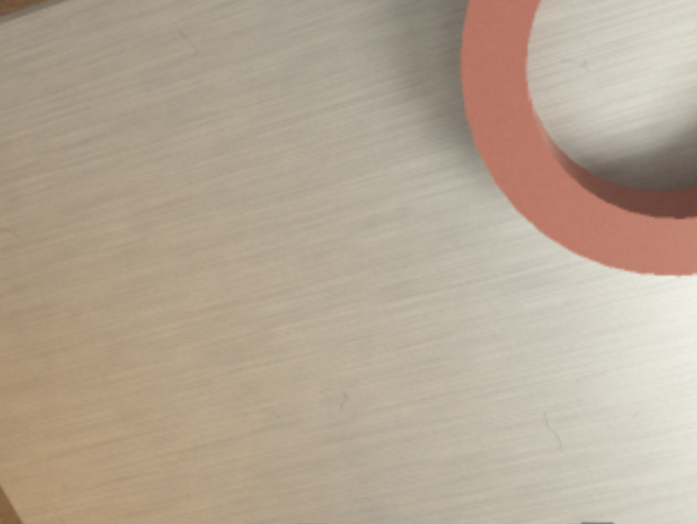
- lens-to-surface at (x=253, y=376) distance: 26.1 centimetres
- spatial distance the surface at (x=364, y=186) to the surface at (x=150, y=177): 6.3 centimetres
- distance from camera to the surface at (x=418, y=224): 23.2 centimetres
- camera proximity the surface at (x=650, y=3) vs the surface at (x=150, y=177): the surface at (x=650, y=3)
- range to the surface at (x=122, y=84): 23.3 centimetres
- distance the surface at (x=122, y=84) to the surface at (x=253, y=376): 9.6 centimetres
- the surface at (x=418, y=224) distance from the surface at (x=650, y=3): 8.6 centimetres
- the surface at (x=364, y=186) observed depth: 23.1 centimetres
